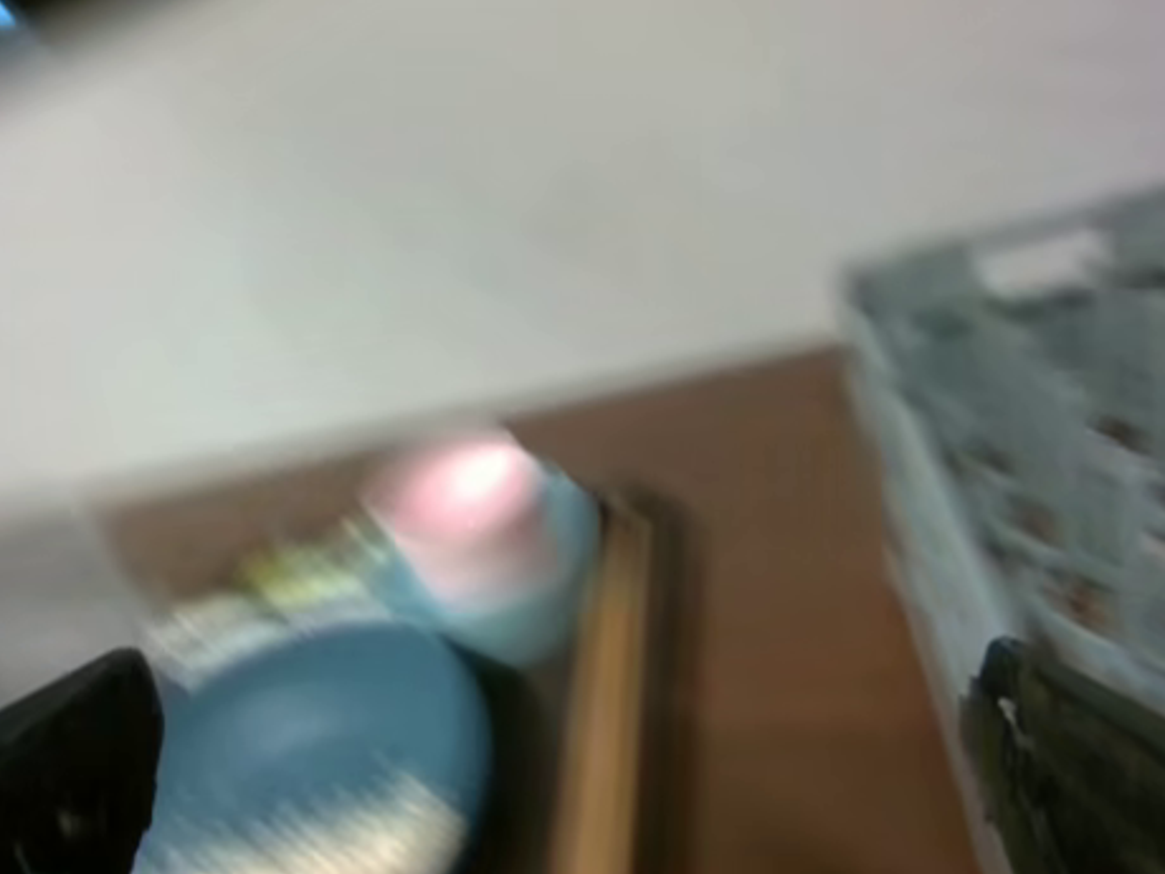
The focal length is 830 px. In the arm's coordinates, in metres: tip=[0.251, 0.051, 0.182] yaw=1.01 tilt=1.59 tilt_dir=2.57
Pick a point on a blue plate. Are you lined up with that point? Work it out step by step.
Blue plate: pixel (322, 766)
Spot straight below the gripper: below the image
Gap right in the image ≈ -0.174 m
Gap up in the image ≈ 0.204 m
Image right, in the arm's axes = (cos(yaw), sin(yaw)) = (cos(1.01), sin(1.01)) = (0.532, 0.847)
Image up, in the arm's axes = (-sin(yaw), cos(yaw)) = (-0.847, 0.532)
Move = gap right × image right + gap up × image up = -0.174 × (0.532, 0.847) + 0.204 × (-0.847, 0.532) = (-0.265, -0.039) m
Target = tip + move = (0.251, 0.051) + (-0.265, -0.039) = (-0.014, 0.012) m
Length of the move = √((-0.265)² + (-0.039)²) = 0.268 m
Lined up (within 0.02 m)? 0.268 ≥ 0.02, so no
